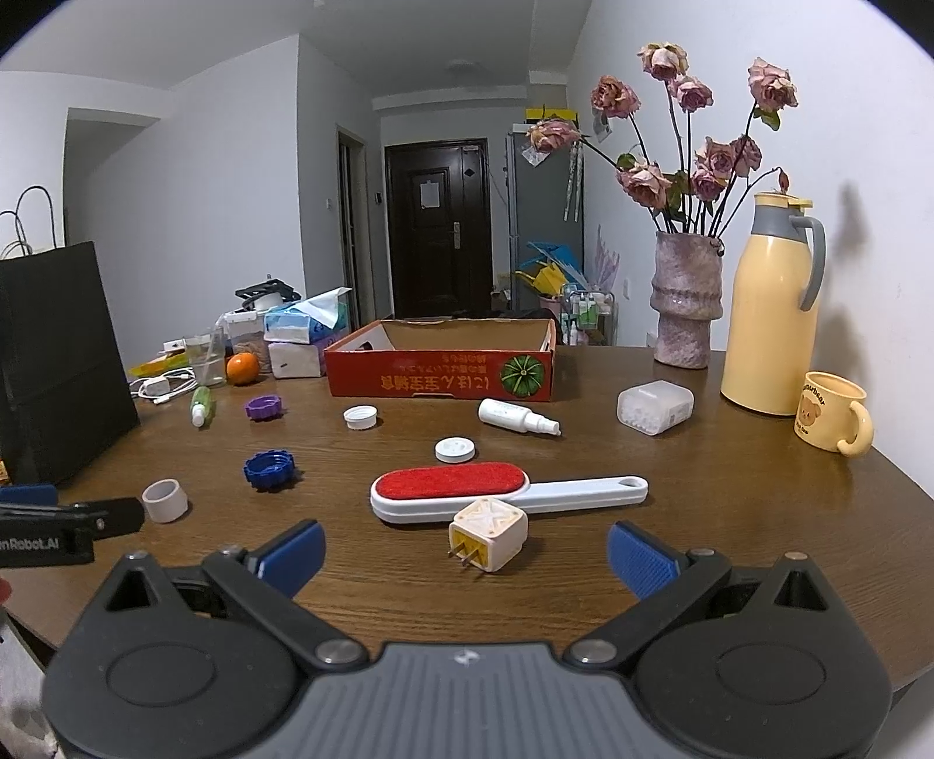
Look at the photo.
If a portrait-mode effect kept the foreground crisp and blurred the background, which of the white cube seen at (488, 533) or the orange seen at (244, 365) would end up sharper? the white cube
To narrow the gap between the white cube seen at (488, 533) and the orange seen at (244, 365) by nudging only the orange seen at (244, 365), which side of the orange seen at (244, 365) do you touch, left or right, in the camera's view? left
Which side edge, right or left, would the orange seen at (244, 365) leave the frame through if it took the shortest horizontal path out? left
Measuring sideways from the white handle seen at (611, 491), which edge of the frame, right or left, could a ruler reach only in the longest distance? left
